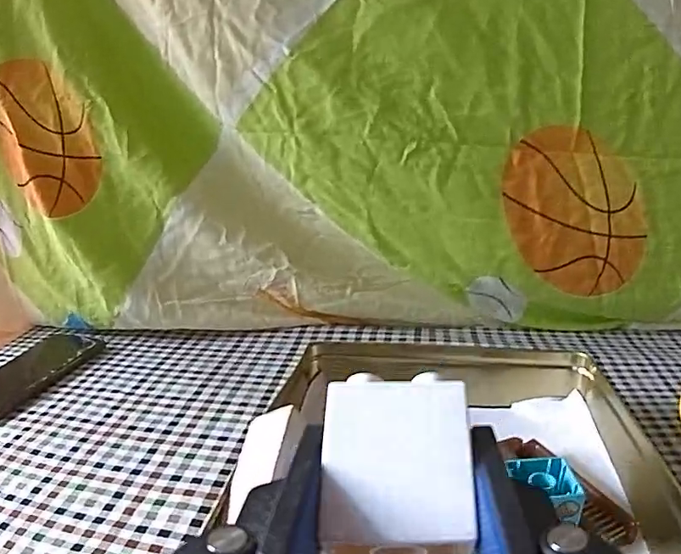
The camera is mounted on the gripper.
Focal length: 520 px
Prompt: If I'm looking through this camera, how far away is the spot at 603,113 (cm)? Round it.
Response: Maybe 41 centimetres.

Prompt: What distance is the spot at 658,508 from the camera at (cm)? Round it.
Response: It's roughly 19 centimetres from the lens.

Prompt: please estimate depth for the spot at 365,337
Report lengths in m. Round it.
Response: Around 0.49 metres.

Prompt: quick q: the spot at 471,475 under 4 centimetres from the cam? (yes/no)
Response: no

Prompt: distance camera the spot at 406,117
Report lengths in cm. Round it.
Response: 43 centimetres or so.

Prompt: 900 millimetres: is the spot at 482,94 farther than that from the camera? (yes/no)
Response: no

